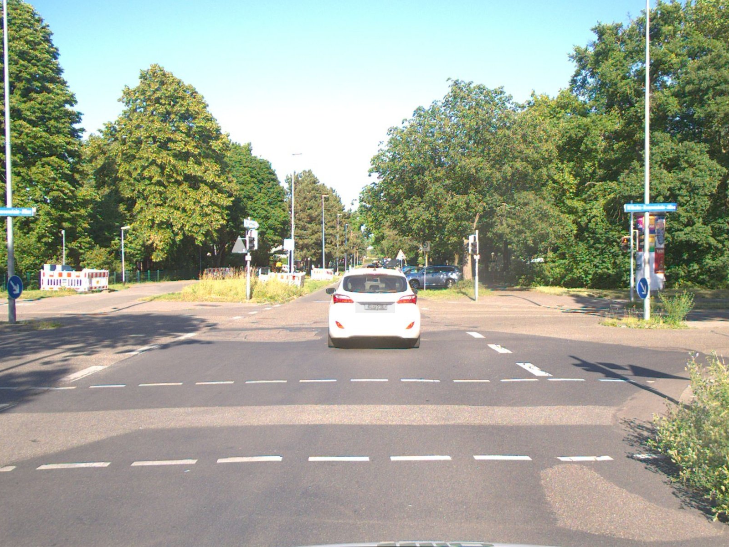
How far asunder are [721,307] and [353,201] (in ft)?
69.2

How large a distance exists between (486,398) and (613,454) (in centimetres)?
268

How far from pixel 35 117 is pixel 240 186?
33.4m

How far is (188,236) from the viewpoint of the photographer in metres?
71.1

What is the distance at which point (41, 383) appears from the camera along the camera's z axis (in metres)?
10.4

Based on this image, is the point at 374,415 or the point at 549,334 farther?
the point at 549,334

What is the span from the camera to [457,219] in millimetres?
42588

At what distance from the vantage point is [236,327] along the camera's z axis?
65.3ft

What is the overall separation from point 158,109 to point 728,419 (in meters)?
65.2

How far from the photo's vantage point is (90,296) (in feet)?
122

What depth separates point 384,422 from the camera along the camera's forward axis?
7.50 meters

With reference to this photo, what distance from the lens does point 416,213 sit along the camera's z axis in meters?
40.8

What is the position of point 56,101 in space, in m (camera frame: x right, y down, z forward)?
(-19.39, -10.33, 47.23)

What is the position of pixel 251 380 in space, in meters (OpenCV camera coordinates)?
(-1.57, 1.42, 10.32)

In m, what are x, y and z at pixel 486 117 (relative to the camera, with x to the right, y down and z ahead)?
(6.47, -7.83, 38.60)

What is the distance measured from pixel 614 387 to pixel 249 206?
72.3 metres

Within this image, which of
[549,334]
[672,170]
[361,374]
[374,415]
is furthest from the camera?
[672,170]

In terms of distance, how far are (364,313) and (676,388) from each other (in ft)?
17.8

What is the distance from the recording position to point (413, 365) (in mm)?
11674

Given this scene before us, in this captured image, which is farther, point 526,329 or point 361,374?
point 526,329

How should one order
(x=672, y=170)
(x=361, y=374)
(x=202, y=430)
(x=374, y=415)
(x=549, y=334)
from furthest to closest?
(x=672, y=170) → (x=549, y=334) → (x=361, y=374) → (x=374, y=415) → (x=202, y=430)

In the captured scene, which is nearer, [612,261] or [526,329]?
[526,329]

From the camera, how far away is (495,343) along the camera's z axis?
15049mm
